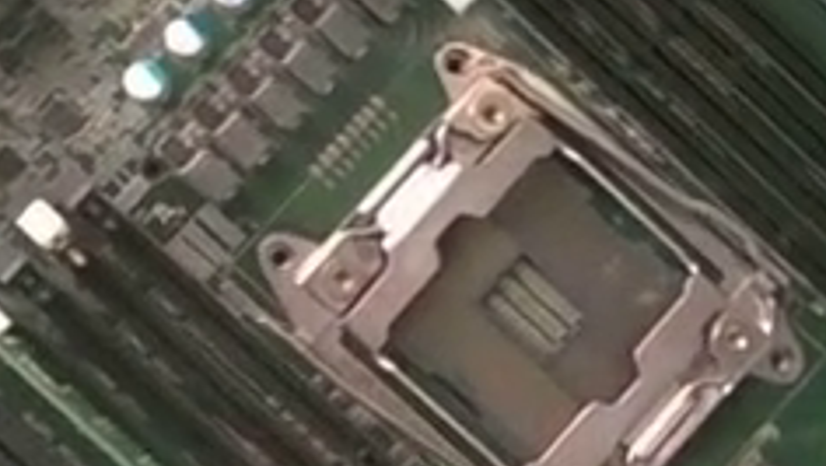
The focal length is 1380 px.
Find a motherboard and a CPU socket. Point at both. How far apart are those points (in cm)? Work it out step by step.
Motherboard: at (369, 285), depth ≈ 28.8 cm
CPU socket: at (540, 306), depth ≈ 29.4 cm
Difference across the image ≈ 3.7 cm
Depth difference = 29.4 - 28.8 = 0.6 cm
Distance = √(difference across the image² + depth difference²) = √(3.7² + 0.6²) = 3.7 cm
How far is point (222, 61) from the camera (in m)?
0.294
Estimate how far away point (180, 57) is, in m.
0.290
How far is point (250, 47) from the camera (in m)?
0.295
